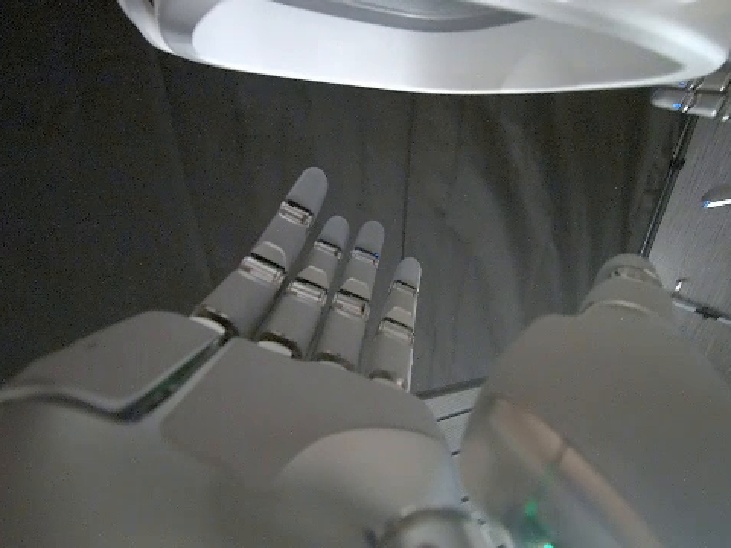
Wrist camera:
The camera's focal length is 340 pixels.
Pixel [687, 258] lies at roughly 100.9 centimeters from the camera.
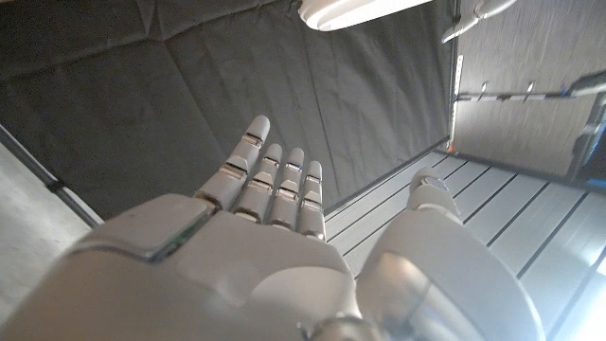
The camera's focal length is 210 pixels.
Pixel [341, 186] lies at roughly 98.5 centimeters from the camera.
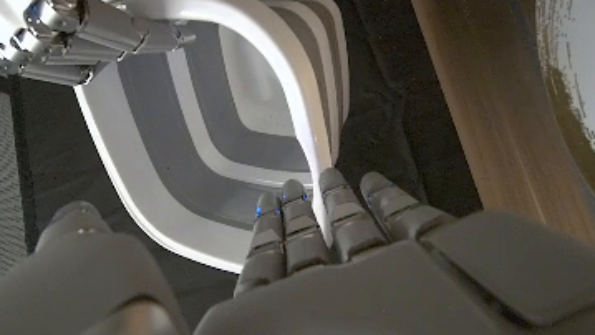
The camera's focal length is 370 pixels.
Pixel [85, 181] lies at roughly 71.6 centimeters from the camera.
